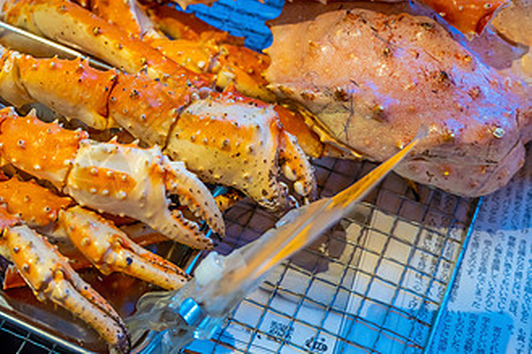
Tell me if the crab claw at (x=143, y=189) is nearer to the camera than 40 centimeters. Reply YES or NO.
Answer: NO
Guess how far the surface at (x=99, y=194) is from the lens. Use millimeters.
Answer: It's roughly 544 millimeters from the lens.
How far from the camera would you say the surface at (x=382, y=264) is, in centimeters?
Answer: About 62.4 centimeters from the camera.
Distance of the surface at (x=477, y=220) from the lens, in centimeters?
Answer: 65.3 centimeters, roughly.
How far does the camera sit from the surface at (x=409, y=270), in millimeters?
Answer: Maybe 620 millimeters.
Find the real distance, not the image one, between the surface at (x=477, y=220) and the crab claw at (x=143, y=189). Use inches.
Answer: roughly 9.3 inches
